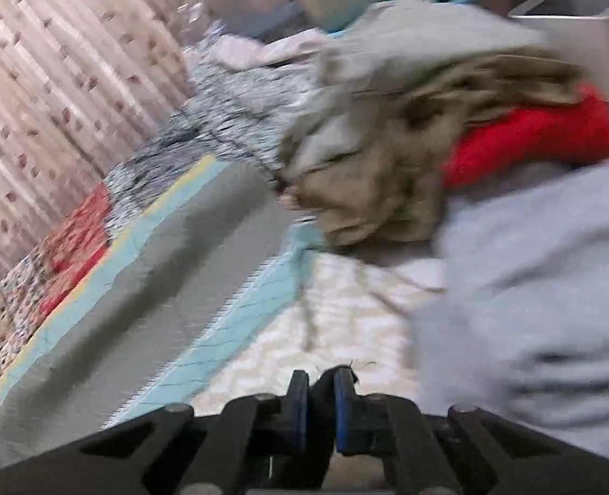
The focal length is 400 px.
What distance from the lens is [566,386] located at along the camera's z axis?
0.502ft

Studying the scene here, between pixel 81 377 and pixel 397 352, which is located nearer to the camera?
pixel 397 352

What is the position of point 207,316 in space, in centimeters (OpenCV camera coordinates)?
(-12.6, 8.7, 50.6)

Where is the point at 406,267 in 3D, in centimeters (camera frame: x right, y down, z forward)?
(9.0, 1.7, 34.9)

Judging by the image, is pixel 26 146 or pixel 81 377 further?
pixel 26 146

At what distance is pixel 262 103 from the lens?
2.410 ft

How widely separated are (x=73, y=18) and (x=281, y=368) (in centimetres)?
130.8

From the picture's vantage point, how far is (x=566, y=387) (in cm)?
15.4

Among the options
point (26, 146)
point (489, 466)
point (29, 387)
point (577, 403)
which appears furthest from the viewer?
point (26, 146)

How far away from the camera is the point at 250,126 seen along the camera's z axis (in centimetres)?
77.3

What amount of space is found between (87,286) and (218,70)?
25.38 inches

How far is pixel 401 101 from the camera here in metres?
0.27

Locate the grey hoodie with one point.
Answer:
(596, 283)

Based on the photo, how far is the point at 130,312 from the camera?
0.60m

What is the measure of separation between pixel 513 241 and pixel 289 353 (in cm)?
23.0

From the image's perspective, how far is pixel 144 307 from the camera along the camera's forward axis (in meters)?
0.60

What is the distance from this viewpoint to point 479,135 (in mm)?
252

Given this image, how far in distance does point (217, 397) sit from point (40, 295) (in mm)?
706
